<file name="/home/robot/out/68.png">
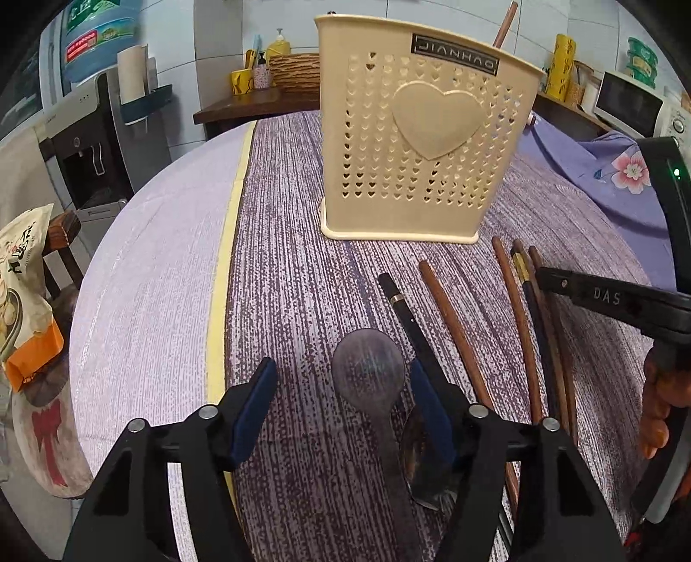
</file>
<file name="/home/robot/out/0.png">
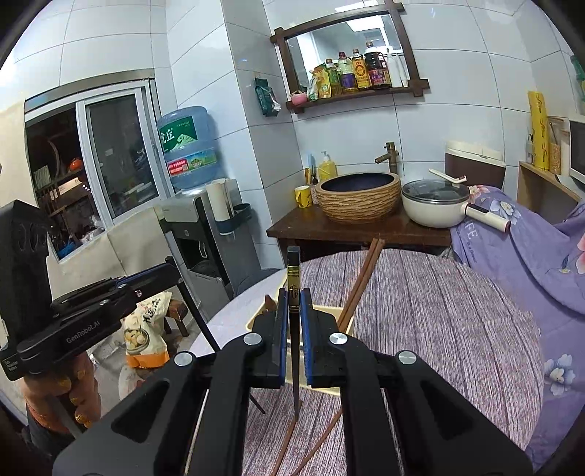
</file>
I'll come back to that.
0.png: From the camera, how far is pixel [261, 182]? ~1.024 metres
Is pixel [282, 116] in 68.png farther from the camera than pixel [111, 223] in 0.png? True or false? False
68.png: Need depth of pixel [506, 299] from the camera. ~0.167 metres
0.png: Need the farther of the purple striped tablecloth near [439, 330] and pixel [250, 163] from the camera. Pixel [250, 163]
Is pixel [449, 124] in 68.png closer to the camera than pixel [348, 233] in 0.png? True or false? True
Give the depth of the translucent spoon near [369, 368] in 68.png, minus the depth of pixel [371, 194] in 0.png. -0.653 metres
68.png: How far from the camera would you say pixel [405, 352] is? ~0.140 metres
